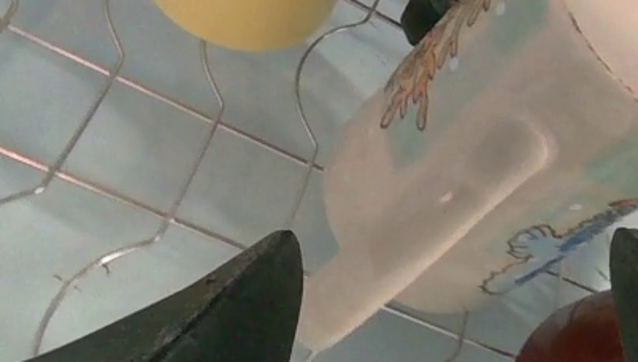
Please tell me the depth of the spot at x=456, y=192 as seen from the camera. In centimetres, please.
Looks like 17.0 centimetres.
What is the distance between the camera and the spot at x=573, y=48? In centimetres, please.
Estimated at 13.5 centimetres.
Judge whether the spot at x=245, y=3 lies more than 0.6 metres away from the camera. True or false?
false
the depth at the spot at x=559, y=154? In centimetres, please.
Depth: 15.2 centimetres.
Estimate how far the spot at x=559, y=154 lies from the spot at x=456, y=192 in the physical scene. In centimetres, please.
2.9 centimetres
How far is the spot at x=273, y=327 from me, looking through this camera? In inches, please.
About 5.2 inches from the camera.
